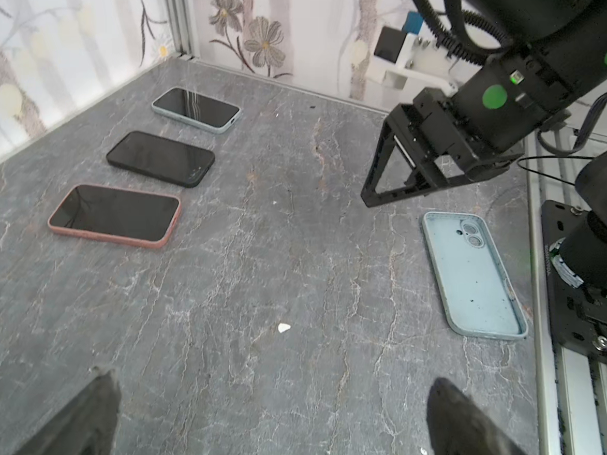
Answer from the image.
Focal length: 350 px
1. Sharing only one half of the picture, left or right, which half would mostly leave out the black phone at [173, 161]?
right
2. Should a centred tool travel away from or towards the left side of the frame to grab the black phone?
towards
